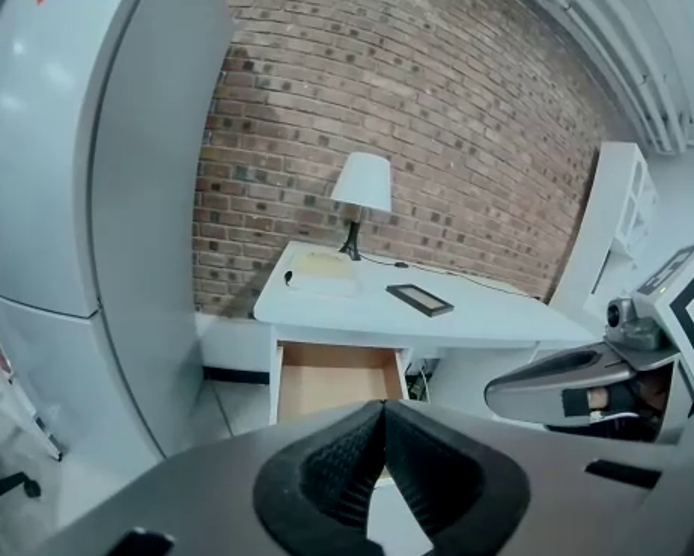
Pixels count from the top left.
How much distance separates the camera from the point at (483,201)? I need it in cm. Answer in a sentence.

The point at (483,201) is at a depth of 98.7 cm.

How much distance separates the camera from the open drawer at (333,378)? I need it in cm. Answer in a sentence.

The open drawer at (333,378) is at a depth of 56.6 cm.

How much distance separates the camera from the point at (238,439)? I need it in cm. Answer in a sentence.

The point at (238,439) is at a depth of 6.8 cm.

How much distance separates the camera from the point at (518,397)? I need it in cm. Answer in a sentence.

The point at (518,397) is at a depth of 11.6 cm.

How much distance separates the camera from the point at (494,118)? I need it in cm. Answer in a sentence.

The point at (494,118) is at a depth of 83.9 cm.

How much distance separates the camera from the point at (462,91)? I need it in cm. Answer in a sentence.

The point at (462,91) is at a depth of 78.3 cm.

